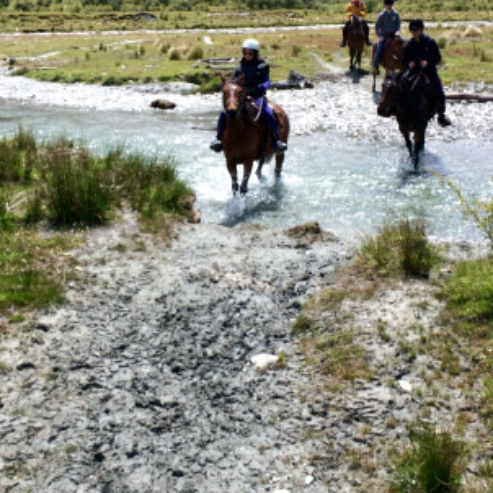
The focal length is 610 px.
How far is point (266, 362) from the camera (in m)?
6.08
